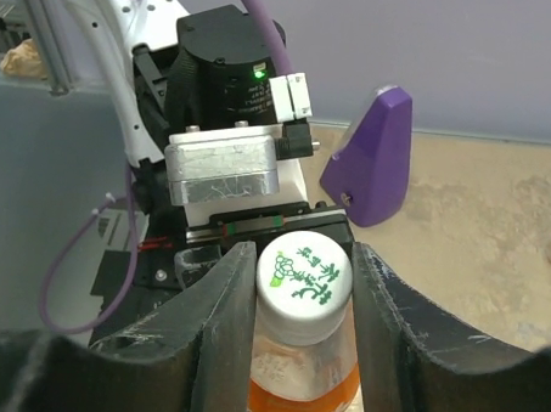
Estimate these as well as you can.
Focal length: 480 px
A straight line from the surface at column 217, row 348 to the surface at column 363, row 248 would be 0.06 metres long.
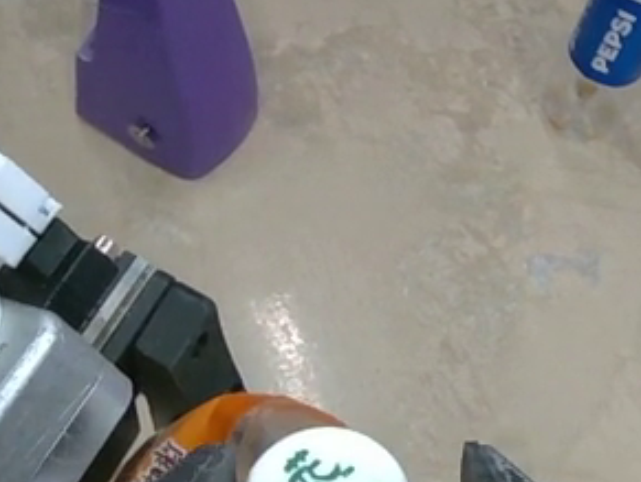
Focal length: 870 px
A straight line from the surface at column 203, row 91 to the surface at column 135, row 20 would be 0.07 metres long.
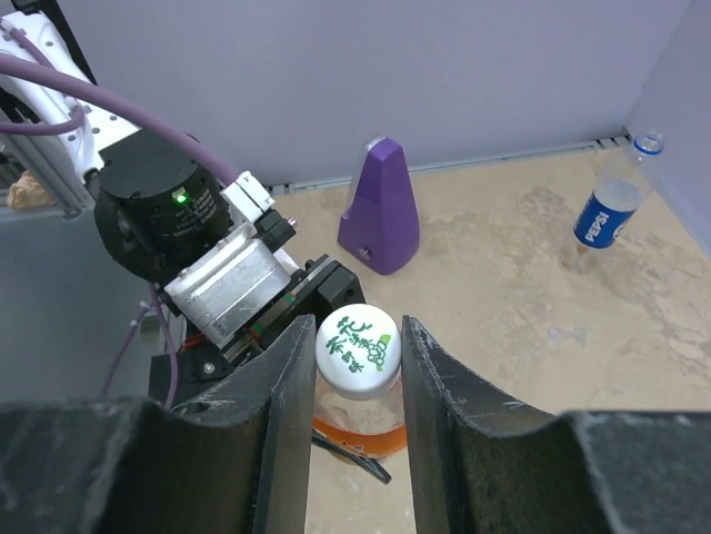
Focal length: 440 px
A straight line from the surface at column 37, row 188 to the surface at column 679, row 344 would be 1.03 metres long.
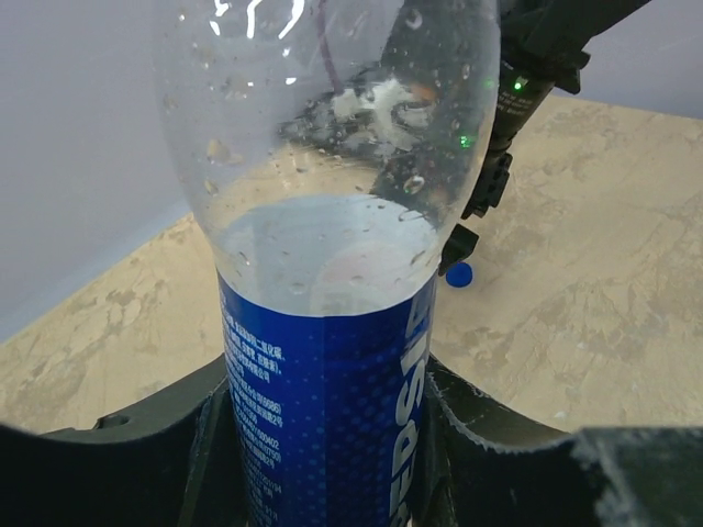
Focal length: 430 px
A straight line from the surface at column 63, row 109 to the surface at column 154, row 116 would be 0.12 metres long.
